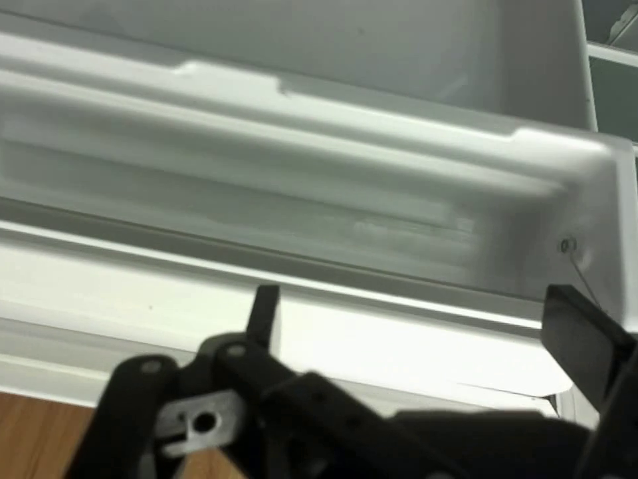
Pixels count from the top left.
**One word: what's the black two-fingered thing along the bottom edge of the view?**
Gripper

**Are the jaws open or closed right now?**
Open

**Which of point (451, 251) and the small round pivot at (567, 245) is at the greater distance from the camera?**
point (451, 251)

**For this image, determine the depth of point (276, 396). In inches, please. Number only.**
3.6

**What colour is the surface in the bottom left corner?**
Wood brown

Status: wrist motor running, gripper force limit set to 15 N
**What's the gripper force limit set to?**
The gripper force limit is set to 15 N.

